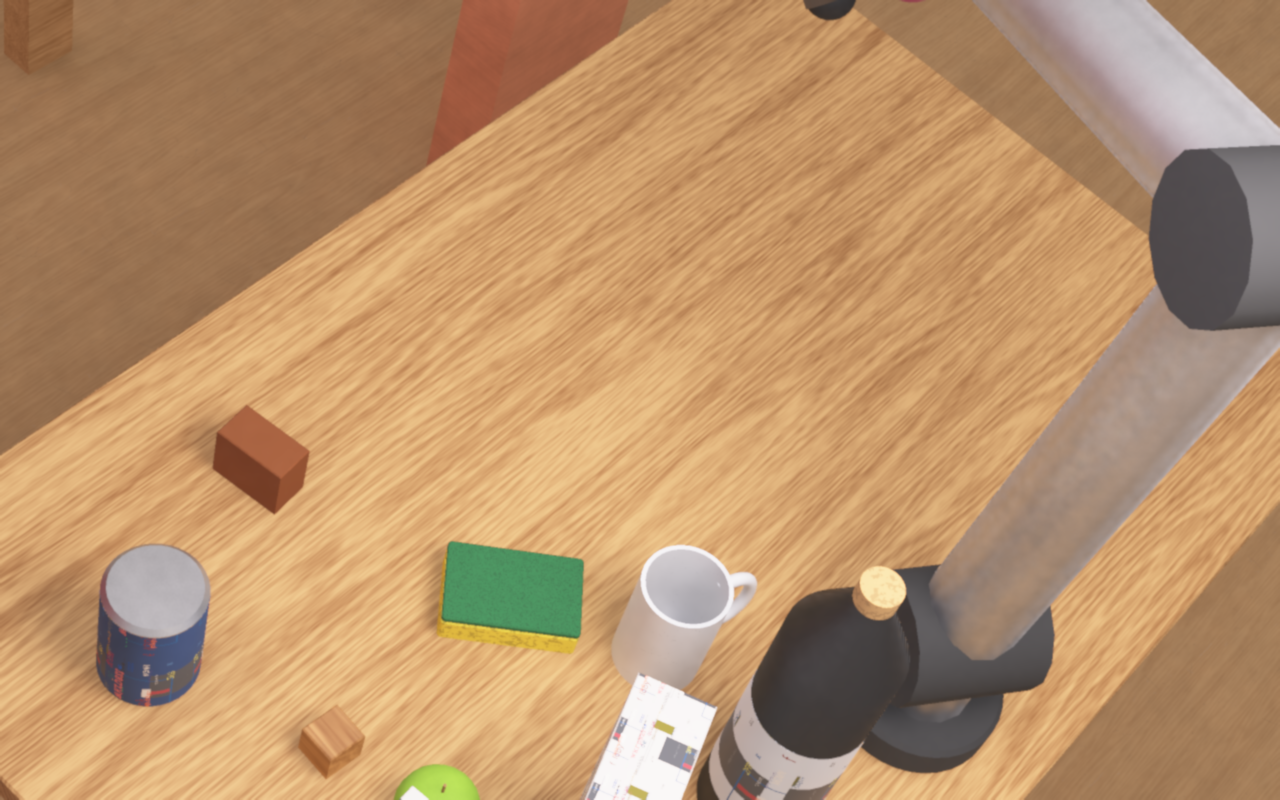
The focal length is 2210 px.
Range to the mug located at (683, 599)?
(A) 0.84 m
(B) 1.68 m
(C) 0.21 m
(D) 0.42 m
B
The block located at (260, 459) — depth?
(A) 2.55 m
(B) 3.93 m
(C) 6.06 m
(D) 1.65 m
D
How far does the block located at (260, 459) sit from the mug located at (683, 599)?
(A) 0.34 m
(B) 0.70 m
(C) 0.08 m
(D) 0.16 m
A
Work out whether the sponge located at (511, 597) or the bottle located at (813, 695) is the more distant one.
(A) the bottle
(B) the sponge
B
